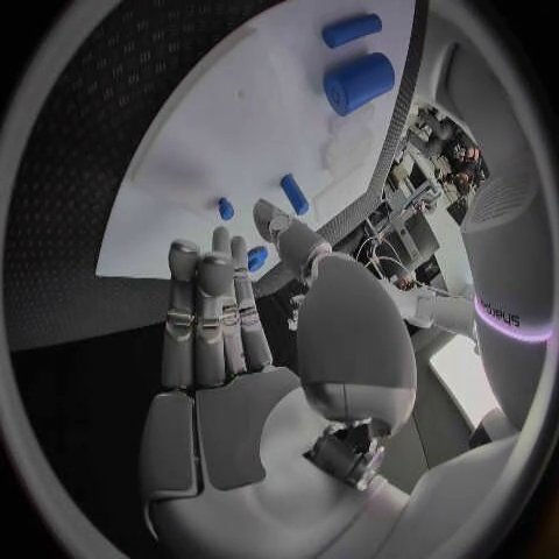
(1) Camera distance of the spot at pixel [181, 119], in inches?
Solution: Approx. 2.5 inches
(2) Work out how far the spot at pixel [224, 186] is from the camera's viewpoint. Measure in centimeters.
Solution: Approx. 12.9 centimeters
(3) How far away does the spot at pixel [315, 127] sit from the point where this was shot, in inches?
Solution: Approx. 5.1 inches
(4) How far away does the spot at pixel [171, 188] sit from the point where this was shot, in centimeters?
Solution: Approx. 9.5 centimeters
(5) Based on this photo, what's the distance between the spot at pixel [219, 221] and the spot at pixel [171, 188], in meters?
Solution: Approx. 0.069 meters
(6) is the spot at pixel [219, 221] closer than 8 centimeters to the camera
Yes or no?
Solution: No
